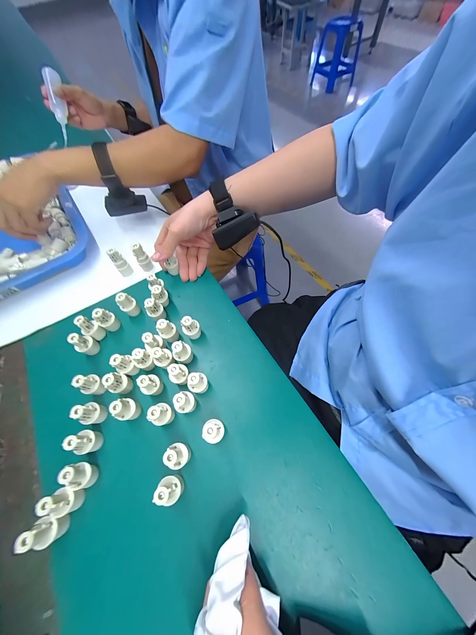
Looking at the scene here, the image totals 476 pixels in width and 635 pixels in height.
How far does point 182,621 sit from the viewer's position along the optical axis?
0.191m

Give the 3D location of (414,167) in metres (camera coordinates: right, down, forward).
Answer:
(0.156, -0.133, 0.189)

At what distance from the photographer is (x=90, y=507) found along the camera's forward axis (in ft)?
0.764

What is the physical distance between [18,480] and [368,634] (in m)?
0.374

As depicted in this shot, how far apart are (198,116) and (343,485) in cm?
54.1

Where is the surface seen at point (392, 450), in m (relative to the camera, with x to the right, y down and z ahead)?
(0.200, 0.171, 0.276)

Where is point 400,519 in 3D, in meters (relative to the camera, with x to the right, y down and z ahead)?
(0.218, 0.272, 0.288)

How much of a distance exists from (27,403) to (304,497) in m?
0.363

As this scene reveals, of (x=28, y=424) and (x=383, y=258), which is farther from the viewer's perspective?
(x=28, y=424)

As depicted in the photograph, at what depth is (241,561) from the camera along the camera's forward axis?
17.0 cm

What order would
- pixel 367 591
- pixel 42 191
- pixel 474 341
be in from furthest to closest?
pixel 42 191 > pixel 367 591 > pixel 474 341

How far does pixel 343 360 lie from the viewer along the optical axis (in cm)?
31.6

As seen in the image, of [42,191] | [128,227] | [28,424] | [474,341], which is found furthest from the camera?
[128,227]

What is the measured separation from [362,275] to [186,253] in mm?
939

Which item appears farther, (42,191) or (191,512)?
(42,191)

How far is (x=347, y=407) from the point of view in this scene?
0.993 feet

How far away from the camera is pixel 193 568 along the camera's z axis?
0.669ft

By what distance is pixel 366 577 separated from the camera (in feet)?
0.637

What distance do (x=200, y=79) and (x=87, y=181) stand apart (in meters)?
0.235

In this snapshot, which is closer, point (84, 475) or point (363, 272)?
point (84, 475)

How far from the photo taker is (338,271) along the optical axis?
3.568 feet

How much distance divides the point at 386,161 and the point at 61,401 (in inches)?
18.81

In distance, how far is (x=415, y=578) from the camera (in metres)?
0.194
